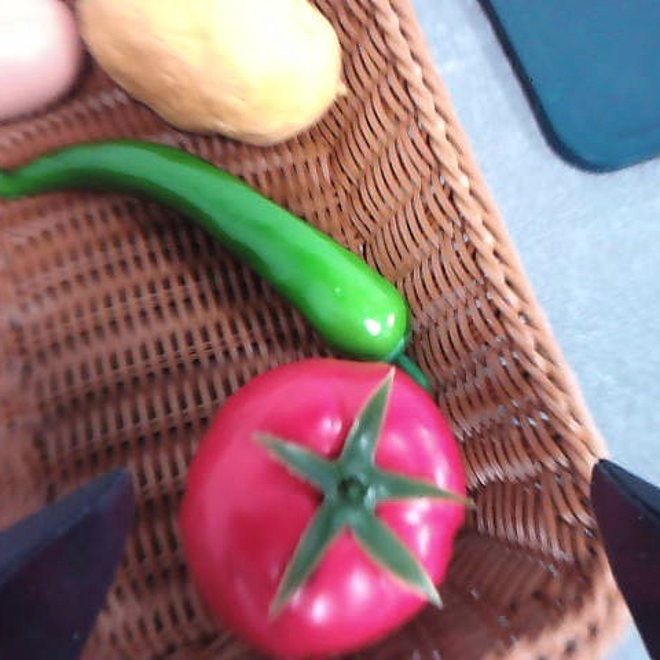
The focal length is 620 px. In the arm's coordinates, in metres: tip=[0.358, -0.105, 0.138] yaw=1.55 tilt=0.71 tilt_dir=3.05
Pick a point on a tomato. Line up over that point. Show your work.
Tomato: at (323, 510)
Going straight down, the gripper lands at: (360, 497)
Error right in the picture ≈ -0.009 m
Error up in the picture ≈ -0.004 m
Picture right, in the arm's axes = (cos(yaw), sin(yaw)) = (cos(1.55), sin(1.55)) = (0.021, 1.000)
Picture up, in the arm's axes = (-sin(yaw), cos(yaw)) = (-1.000, 0.021)
Move = error right × picture right + error up × picture up = -0.009 × (0.021, 1.000) + (-0.004) × (-1.000, 0.021) = (0.004, -0.009) m
Goal = tip + move = (0.358, -0.105) + (0.004, -0.009) = (0.362, -0.114) m
Distance to move = √(0.004² + (-0.009)²) = 0.010 m
Lined up already (within 0.02 m)? 0.010 < 0.02, so yes
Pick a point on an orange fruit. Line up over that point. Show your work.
Orange fruit: at (211, 62)
Going straight down, the gripper lands at: (360, 497)
Error right in the picture ≈ -0.048 m
Error up in the picture ≈ 0.137 m
Picture right, in the arm's axes = (cos(yaw), sin(yaw)) = (cos(1.55), sin(1.55)) = (0.021, 1.000)
Picture up, in the arm's axes = (-sin(yaw), cos(yaw)) = (-1.000, 0.021)
Move = error right × picture right + error up × picture up = -0.048 × (0.021, 1.000) + 0.137 × (-1.000, 0.021) = (-0.138, -0.045) m
Goal = tip + move = (0.358, -0.105) + (-0.138, -0.045) = (0.220, -0.150) m
Distance to move = √((-0.138)² + (-0.045)²) = 0.145 m
Lined up already (within 0.02 m)? 0.145 ≥ 0.02, so no
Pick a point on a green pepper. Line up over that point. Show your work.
Green pepper: at (260, 234)
Going straight down, the gripper lands at: (360, 497)
Error right in the picture ≈ -0.032 m
Error up in the picture ≈ 0.089 m
Picture right, in the arm's axes = (cos(yaw), sin(yaw)) = (cos(1.55), sin(1.55)) = (0.021, 1.000)
Picture up, in the arm's axes = (-sin(yaw), cos(yaw)) = (-1.000, 0.021)
Move = error right × picture right + error up × picture up = -0.032 × (0.021, 1.000) + 0.089 × (-1.000, 0.021) = (-0.090, -0.030) m
Goal = tip + move = (0.358, -0.105) + (-0.090, -0.030) = (0.268, -0.135) m
Distance to move = √((-0.090)² + (-0.030)²) = 0.095 m
Lined up already (within 0.02 m)? 0.095 ≥ 0.02, so no
